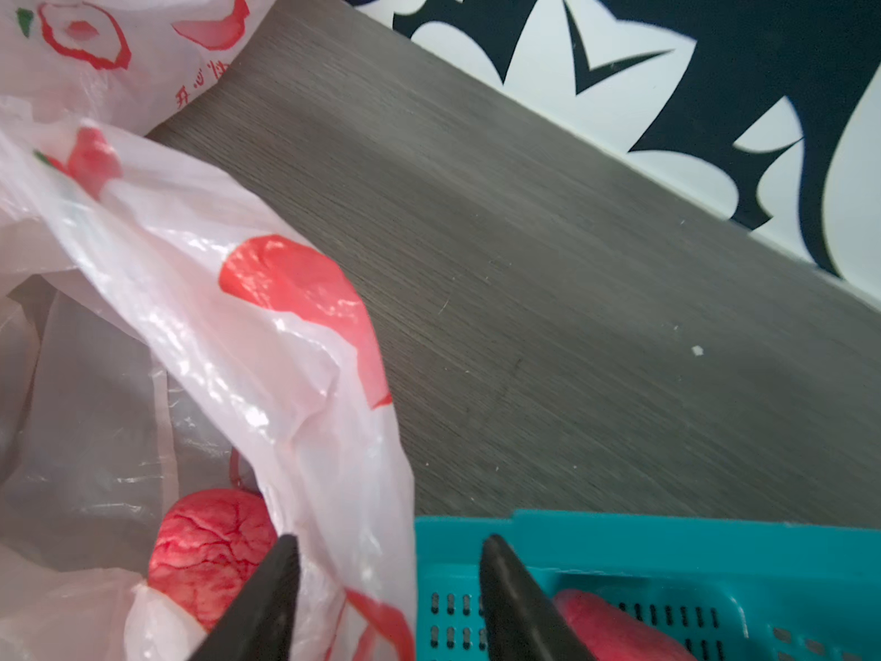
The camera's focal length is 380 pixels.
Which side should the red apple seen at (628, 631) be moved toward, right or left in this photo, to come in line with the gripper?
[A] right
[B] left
B
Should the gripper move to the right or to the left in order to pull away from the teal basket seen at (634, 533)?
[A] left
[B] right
A
